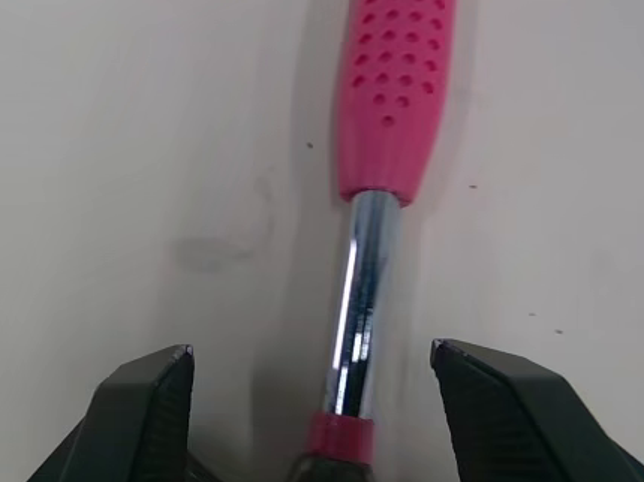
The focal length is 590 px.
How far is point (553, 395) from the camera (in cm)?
7.1
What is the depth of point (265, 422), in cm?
11.1
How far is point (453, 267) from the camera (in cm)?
11.7
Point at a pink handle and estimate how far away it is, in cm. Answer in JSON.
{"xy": [394, 69], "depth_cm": 11.8}
